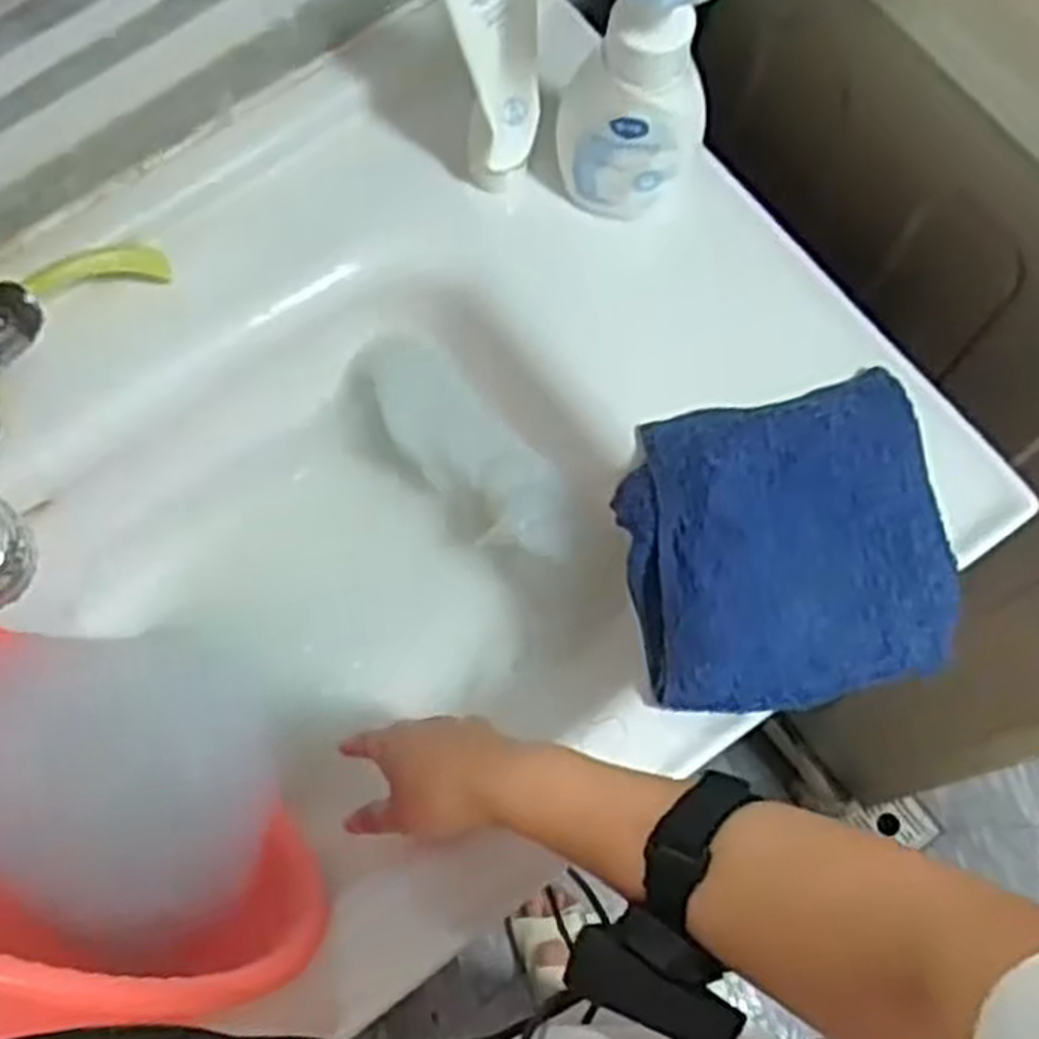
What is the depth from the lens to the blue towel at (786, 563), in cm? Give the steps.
Opposite edges: (628, 590), (941, 516)
Actual size across the view: about 18.7 cm
Size in the image = sqrt((941 - 628)^2 + (590 - 516)^2) = 322 px
Focal length: about 1050 px
Depth = focal length * actual size / size in the image = 1050 * 18.7 / 322 = 61.0 cm
